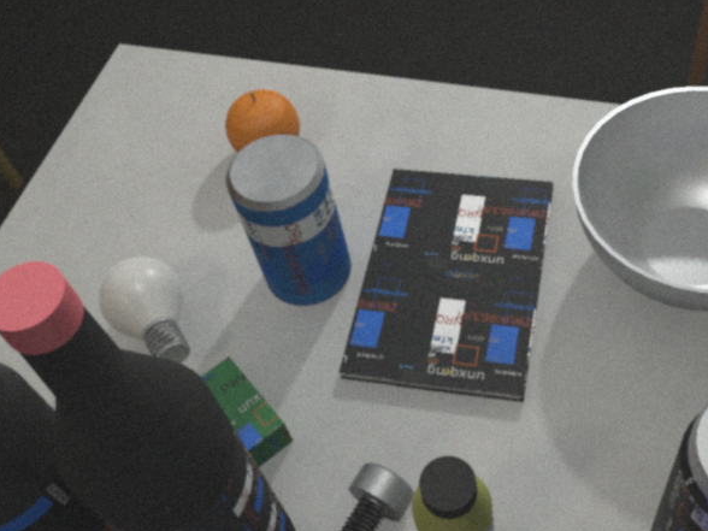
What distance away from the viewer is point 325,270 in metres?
0.644

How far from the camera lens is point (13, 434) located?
0.426 meters

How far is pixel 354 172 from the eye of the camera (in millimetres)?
745

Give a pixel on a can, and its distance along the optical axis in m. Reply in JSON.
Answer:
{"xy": [290, 218], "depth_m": 0.587}

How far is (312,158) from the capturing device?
0.594 meters

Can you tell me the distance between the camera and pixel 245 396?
60.6cm

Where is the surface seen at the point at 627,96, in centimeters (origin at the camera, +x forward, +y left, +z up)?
(181.2, -56.0, 34.5)

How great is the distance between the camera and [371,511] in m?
0.550

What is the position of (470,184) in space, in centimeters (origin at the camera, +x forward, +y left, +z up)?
(70.6, -9.2, 6.4)

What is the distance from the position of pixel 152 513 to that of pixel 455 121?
1.501 ft

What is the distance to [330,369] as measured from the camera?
0.641m

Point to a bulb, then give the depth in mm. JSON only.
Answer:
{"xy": [146, 306], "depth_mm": 637}

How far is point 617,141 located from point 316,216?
0.767 feet

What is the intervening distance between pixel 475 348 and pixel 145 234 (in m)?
0.291

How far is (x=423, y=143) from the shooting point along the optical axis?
0.752 m
